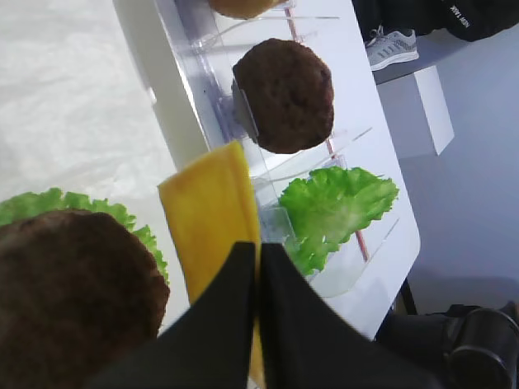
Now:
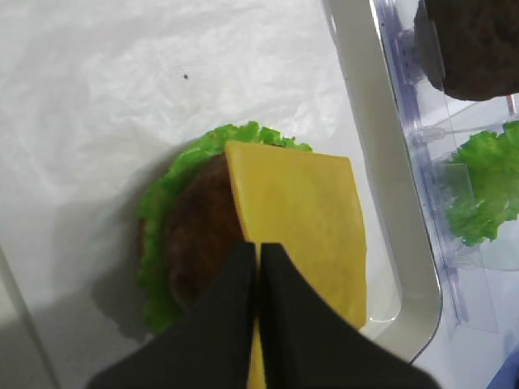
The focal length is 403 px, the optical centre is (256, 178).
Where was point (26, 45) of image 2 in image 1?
out of view
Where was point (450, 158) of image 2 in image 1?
[277, 203]
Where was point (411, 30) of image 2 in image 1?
[230, 95]
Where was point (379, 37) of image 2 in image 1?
[191, 104]
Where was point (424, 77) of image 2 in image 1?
[246, 135]
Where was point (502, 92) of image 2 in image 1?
[302, 146]
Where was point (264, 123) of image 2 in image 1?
[75, 187]
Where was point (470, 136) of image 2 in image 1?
[289, 183]
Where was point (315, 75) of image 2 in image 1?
[134, 138]
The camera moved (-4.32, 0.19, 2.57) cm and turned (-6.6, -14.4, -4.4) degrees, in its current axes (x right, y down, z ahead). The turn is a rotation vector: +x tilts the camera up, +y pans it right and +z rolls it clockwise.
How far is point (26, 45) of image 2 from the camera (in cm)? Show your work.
Same point in image 1: out of view, so can't triangulate
Depth ≈ 15.6 cm
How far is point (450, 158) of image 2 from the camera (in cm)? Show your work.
Same point in image 1: (277, 203)
Lens distortion: small
Corrected for the turn = (277, 203) rotated by (6.6, 14.4, 4.4) degrees = (382, 162)
Shift in x = 382 − 450 = -68 px
Pixels from centre = 382 − 256 = 126 px
Depth = (focal length × move right − pixels from centre × move ahead) / shift = (403 × (-4.32) − 126 × 2.57) / (-68) = (-1740.96 − 323.82) / (-68) = -2064.78 / (-68) = 30.4 cm
